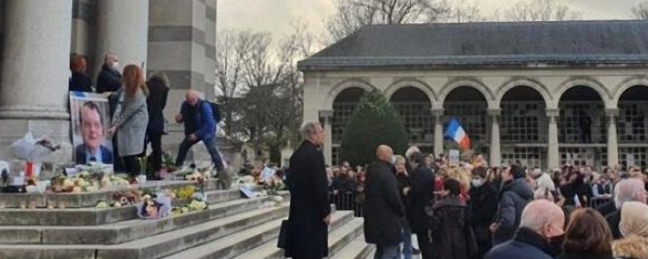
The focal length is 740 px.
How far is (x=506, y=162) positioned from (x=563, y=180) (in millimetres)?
21232

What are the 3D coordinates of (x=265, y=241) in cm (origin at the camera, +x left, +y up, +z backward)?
(71, -137, -922)

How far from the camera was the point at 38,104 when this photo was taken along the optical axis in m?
9.40

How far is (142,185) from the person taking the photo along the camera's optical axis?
889 cm

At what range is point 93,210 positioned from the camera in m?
7.17

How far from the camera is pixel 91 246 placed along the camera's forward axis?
6656 millimetres

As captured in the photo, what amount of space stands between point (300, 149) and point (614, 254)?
135 inches

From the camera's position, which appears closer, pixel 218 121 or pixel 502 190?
pixel 502 190

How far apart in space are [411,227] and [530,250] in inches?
229

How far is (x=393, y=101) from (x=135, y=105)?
29734 millimetres

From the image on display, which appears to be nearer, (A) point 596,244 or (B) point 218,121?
(A) point 596,244

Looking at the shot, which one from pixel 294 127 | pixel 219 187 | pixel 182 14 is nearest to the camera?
pixel 219 187

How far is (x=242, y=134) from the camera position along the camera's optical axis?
5882cm

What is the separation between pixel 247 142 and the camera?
56538mm

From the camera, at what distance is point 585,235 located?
3.84 m

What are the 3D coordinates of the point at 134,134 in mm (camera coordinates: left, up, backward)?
(2471, -59, -9912)

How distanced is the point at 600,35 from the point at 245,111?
2806 centimetres

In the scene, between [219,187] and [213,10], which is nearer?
[219,187]

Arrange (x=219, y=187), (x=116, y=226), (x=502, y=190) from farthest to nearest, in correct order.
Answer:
(x=219, y=187) → (x=502, y=190) → (x=116, y=226)

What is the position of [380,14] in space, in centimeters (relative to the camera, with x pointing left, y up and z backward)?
(-415, 840, -5378)

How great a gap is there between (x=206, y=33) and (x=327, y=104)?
23097 mm

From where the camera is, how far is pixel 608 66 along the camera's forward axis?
116 ft

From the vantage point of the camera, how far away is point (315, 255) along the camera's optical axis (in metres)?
6.78
